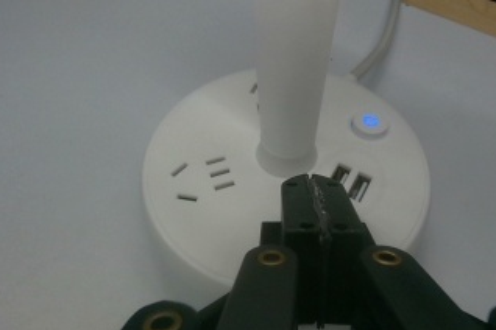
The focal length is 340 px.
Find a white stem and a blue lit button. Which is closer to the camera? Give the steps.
White stem: at (294, 77), depth ≈ 9.5 cm
Blue lit button: at (370, 122), depth ≈ 14.6 cm
Compare the depths: 9.5 < 14.6
Closer: white stem
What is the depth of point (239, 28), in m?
0.24
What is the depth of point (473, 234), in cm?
15.3
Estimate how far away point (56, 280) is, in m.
0.14
